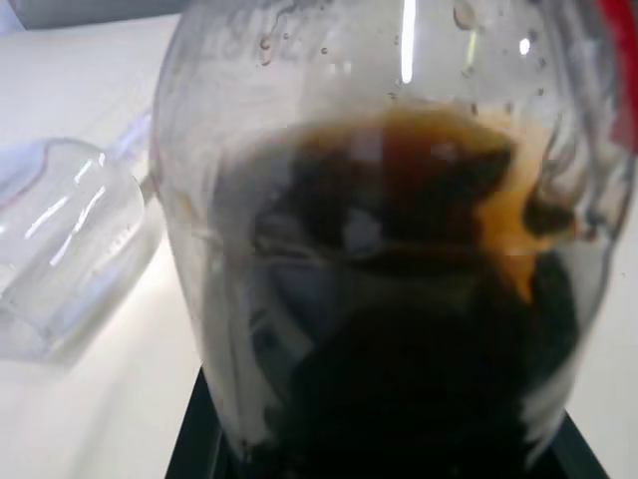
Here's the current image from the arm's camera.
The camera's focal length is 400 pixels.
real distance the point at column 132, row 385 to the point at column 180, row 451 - 105mm
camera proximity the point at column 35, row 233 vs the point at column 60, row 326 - the point at column 60, row 326
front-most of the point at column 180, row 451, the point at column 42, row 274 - the point at column 180, row 451
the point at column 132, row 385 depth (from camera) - 152mm
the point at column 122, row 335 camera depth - 169mm
